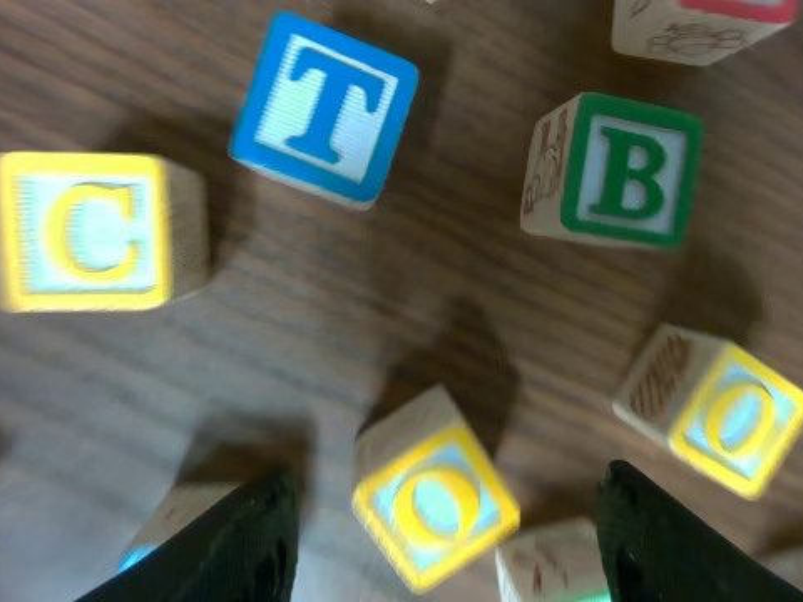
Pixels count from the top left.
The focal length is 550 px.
| the cube at <434, 504> breadth | 3.1 centimeters |
| the cube at <434, 504> depth value | 12.1 centimeters |
